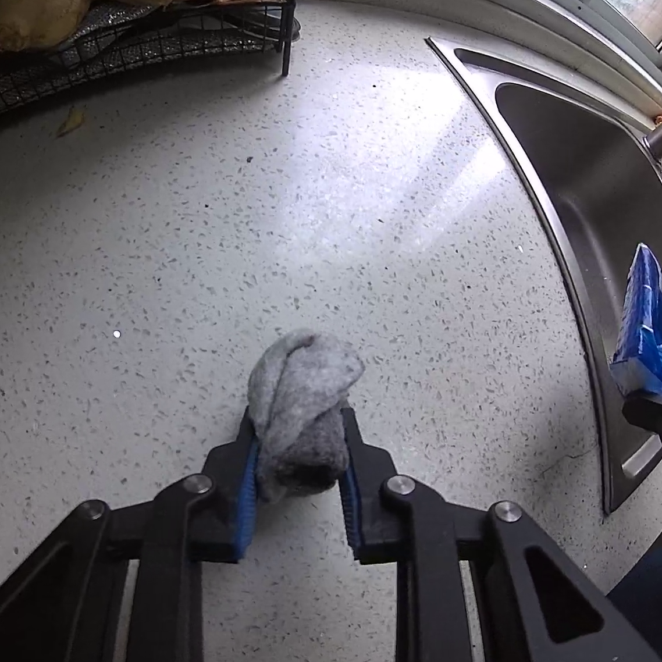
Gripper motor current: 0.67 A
Who's closer to the camera, the grey cloth wad at pixel column 303, row 398 or the speckled countertop at pixel column 174, row 236?
grey cloth wad
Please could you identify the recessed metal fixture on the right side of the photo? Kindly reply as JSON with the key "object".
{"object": "sink"}
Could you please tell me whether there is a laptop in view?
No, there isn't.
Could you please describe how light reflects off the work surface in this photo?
There is a bright, glossy patch of reflected light on the surface near the top.
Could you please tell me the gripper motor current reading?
0.67 A
